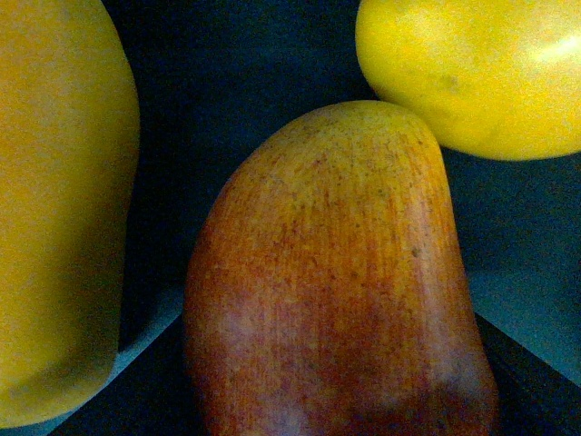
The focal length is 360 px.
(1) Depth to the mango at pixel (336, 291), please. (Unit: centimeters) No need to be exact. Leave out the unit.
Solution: 6
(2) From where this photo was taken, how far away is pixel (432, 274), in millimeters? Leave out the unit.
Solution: 64
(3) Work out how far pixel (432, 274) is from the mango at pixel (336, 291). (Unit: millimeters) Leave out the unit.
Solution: 18
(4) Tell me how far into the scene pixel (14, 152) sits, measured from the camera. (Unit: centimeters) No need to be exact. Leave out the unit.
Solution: 6
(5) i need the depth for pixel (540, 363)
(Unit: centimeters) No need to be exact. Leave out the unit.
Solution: 7
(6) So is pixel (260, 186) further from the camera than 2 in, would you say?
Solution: Yep.
